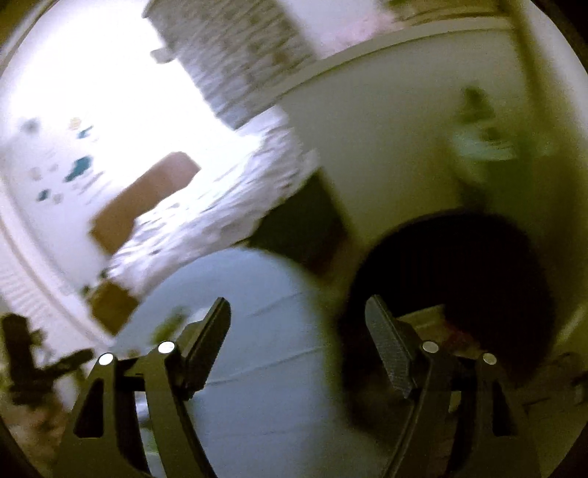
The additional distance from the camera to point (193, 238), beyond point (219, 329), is 0.636 meters.
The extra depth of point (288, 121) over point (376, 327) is 0.398 meters.
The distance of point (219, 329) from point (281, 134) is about 1.291 meters.
